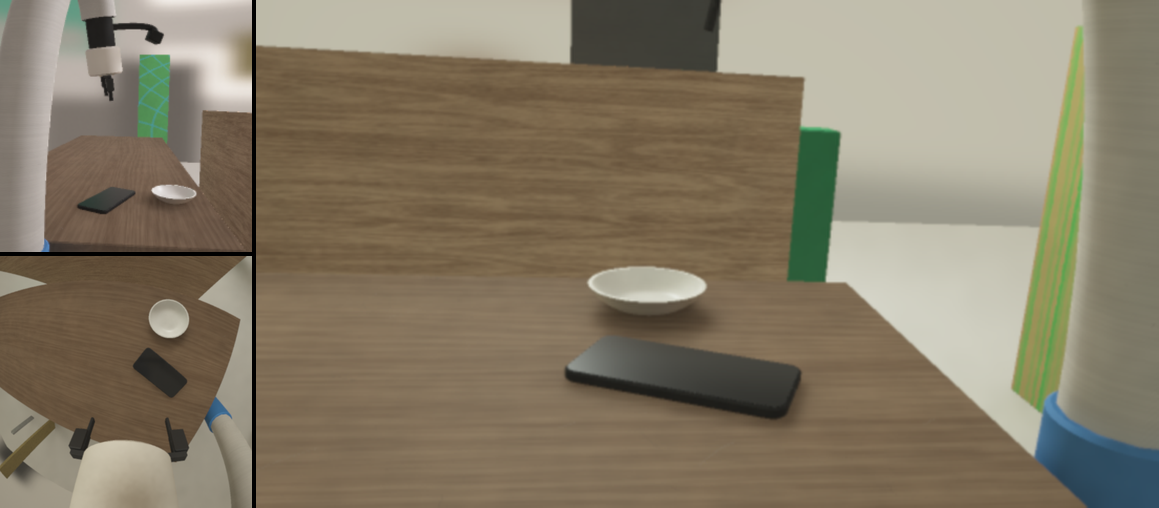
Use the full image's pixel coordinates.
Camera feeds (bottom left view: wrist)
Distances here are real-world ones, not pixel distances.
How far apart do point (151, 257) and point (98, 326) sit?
1.644ft

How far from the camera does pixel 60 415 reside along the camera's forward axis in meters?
0.509

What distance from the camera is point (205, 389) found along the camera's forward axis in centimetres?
34.1

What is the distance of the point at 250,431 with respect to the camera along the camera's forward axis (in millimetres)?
1109

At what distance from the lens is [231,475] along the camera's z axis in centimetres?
15.2

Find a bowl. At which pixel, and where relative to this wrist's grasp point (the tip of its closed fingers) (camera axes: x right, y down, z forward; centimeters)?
[168, 318], offset (10.4, -21.0, 14.9)

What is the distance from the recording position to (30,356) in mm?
455

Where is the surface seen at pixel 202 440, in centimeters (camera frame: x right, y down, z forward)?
(90.8, 70.7, 130.0)

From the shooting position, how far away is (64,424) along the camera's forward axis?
0.522 m

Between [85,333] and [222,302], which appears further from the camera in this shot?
[222,302]

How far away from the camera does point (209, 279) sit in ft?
1.473

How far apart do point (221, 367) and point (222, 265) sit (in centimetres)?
46.3

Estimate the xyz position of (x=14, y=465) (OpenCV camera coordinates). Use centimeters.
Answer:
(-131.9, 94.4, 92.8)

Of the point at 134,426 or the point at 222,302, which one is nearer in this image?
the point at 134,426

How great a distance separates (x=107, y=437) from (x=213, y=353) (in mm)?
464

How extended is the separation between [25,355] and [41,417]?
1811 millimetres

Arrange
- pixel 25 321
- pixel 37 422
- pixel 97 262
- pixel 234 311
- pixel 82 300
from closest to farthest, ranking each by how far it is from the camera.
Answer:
pixel 82 300 < pixel 25 321 < pixel 97 262 < pixel 234 311 < pixel 37 422

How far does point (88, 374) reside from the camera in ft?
1.348

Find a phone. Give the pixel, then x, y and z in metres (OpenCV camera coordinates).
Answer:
(160,372), at (0.092, -0.025, 0.350)
